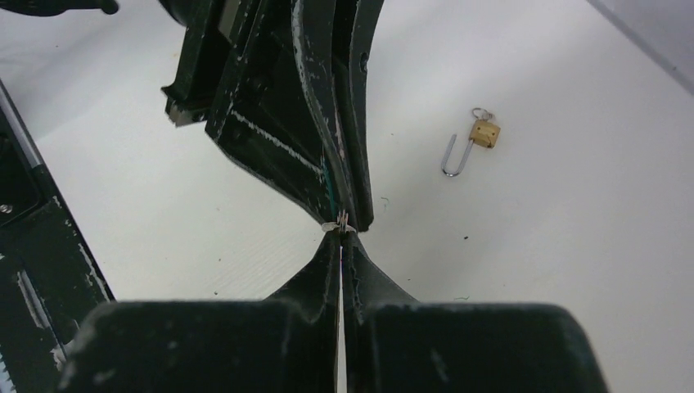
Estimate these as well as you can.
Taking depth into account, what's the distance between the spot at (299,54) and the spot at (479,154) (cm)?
Somewhere around 34.3 cm.
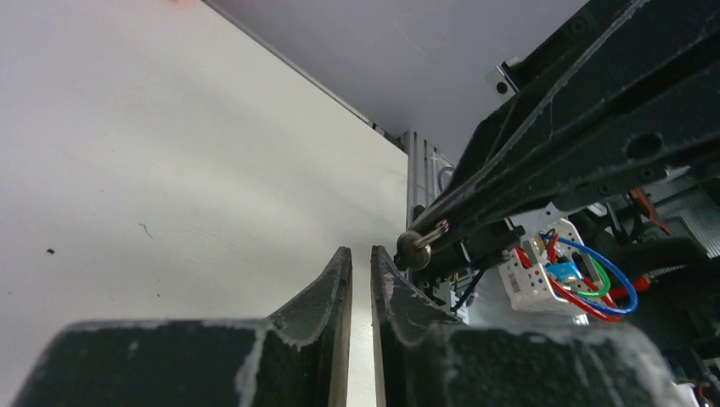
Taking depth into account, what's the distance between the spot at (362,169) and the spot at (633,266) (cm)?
Somewhere around 313.7 cm.
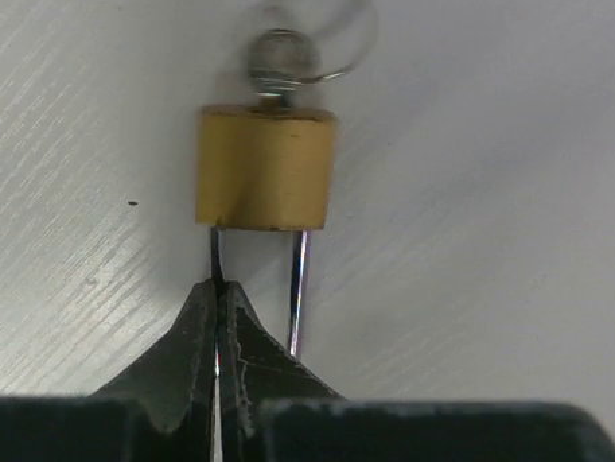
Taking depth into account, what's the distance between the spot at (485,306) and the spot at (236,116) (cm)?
Somewhere around 8.5 cm.
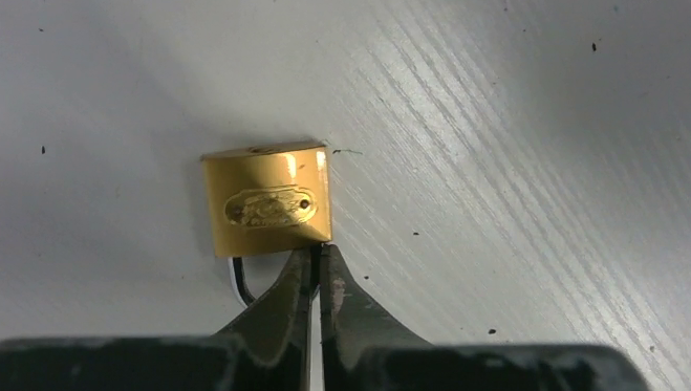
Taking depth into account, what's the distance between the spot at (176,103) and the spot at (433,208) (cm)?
Somewhere around 8.8 cm.
